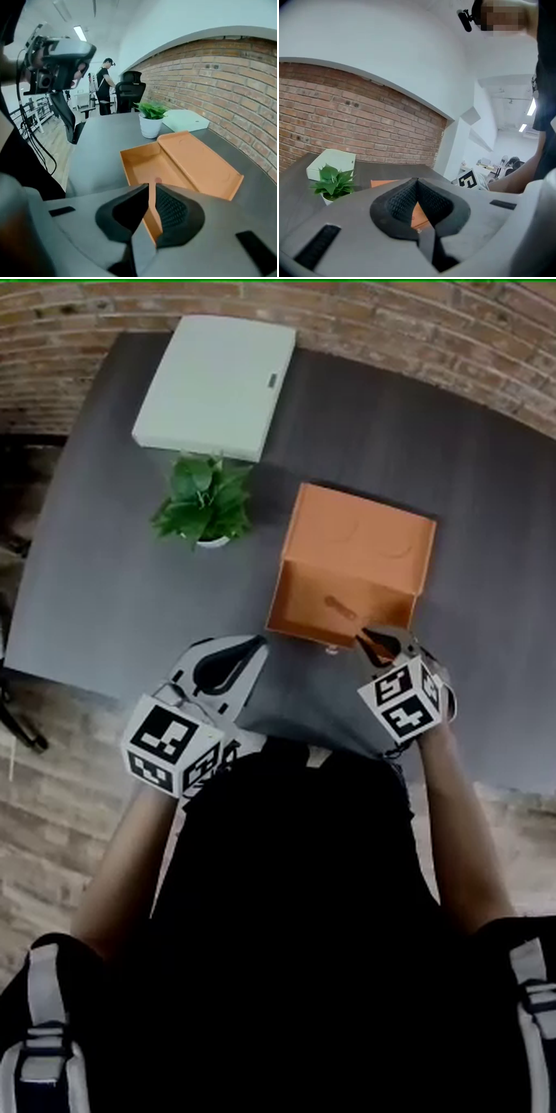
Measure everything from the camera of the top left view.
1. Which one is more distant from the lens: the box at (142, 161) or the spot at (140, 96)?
the spot at (140, 96)
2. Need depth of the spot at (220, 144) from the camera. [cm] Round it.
36 cm
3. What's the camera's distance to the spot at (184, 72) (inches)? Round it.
24 in
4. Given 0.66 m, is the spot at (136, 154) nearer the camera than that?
yes
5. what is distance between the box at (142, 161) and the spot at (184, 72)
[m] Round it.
0.90 m
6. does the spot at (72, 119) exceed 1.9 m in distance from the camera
no
